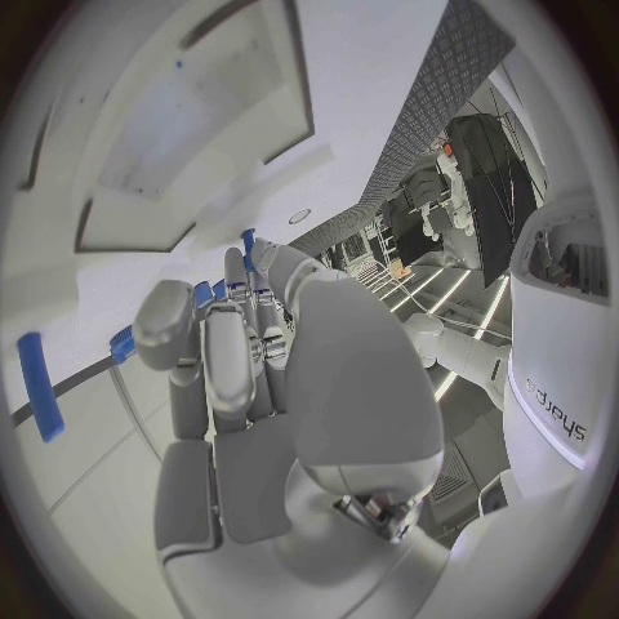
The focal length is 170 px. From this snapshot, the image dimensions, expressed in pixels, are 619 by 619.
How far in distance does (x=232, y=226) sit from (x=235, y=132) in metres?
0.067

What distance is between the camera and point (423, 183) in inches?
43.76

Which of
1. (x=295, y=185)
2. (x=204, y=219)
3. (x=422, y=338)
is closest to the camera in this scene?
(x=204, y=219)

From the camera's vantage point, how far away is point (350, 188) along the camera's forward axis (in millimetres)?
164

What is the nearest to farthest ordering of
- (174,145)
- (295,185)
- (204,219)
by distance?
(174,145) < (204,219) < (295,185)

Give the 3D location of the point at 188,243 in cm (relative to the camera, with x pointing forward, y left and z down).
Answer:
(8.8, 6.8, -3.1)

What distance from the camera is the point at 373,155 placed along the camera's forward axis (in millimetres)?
114

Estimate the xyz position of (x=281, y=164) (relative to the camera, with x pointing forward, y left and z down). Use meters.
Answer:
(0.072, 0.010, -0.055)

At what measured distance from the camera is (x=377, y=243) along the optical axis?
107.29 inches

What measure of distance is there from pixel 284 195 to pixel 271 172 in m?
0.028

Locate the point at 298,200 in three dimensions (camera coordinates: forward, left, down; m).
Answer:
(0.118, 0.003, -0.063)

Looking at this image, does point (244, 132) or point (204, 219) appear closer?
point (244, 132)

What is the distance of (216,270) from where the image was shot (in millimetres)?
159

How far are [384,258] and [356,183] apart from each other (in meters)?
3.044

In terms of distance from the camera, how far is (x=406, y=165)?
0.160 meters

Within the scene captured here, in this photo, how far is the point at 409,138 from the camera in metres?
0.106

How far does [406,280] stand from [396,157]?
11.154ft

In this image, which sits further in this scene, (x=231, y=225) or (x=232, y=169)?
(x=231, y=225)

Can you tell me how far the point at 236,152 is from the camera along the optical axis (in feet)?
0.154

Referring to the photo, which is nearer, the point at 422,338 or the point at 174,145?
the point at 174,145

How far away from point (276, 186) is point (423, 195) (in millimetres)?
1662

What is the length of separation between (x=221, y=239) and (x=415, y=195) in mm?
1672

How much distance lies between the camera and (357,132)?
8.1 cm
